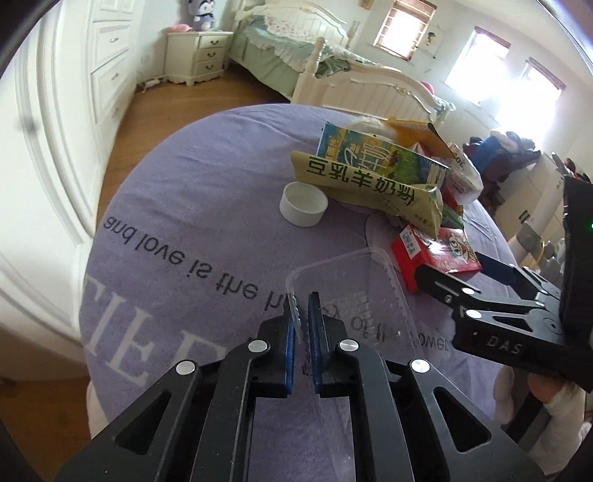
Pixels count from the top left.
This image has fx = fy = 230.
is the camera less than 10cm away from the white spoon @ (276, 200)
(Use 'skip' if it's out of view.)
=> skip
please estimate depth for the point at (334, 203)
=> About 20.0cm from the camera.
